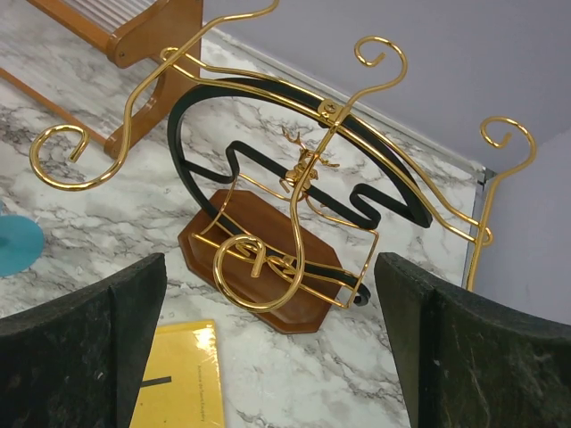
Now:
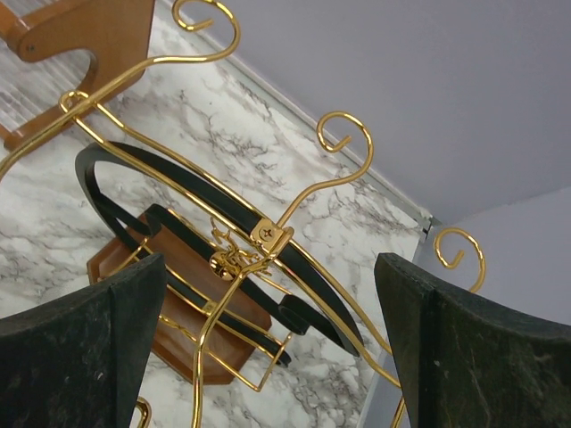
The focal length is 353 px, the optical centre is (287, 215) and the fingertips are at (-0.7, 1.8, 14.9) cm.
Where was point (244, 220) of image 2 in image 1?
[311, 102]
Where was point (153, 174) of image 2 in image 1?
[241, 87]
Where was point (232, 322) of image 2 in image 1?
[310, 267]
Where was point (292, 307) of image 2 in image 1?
[362, 194]
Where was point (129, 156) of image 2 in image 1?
[221, 81]
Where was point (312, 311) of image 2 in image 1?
[381, 194]
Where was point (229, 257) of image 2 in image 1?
[300, 163]
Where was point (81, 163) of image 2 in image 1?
[173, 121]
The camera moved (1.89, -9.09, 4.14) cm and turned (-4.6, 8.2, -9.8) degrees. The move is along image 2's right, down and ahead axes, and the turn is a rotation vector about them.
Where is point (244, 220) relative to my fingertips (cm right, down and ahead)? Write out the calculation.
In image 1: (311, 102)
Lens distortion: small
Without the rotation = (311, 102) rotated by (4.6, -8.2, 9.8) degrees = (282, 72)
Shift in y = 72 - 220 = -148 px
Pixels from centre = 72 - 215 = -143 px
Depth = (focal length * move down - pixels from centre * move ahead) / shift = (353 * (-9.09) - (-143) * 4.14) / (-148) = (-3208.77 - (-592.02)) / (-148) = -2616.75 / (-148) = 17.7 cm
Right of the camera = (x - centre x) * depth / focal length = (244 - 287) * 17.7 / 353 = -2.2 cm
Down from the camera = (y - centre y) * depth / focal length = (220 - 215) * 17.7 / 353 = 0.3 cm
From the fingertips = (right, down, depth) - fingertips = (-2.2, 0.3, 17.7) - (-0.7, 1.8, 14.9) = (-1.5, -1.5, 2.8) cm
Would closing now pinch that exact spot? no
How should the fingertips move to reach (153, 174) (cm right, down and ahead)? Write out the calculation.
In image 1: (241, 87)
Lens distortion: small
Without the rotation = (241, 87) rotated by (4.6, -8.2, 9.8) degrees = (213, 39)
Shift in y = 39 - 174 = -135 px
Pixels from centre = 39 - 215 = -176 px
Depth = (focal length * move down - pixels from centre * move ahead) / shift = (353 * (-9.09) - (-176) * 4.14) / (-135) = (-3208.77 - (-728.64)) / (-135) = -2480.13 / (-135) = 18.4 cm
Right of the camera = (x - centre x) * depth / focal length = (153 - 287) * 18.4 / 353 = -7.0 cm
Down from the camera = (y - centre y) * depth / focal length = (174 - 215) * 18.4 / 353 = -2.1 cm
From the fingertips = (right, down, depth) - fingertips = (-7.0, -2.1, 18.4) - (-0.7, 1.8, 14.9) = (-6.3, -3.9, 3.5) cm
Would closing now pinch that exact spot? no
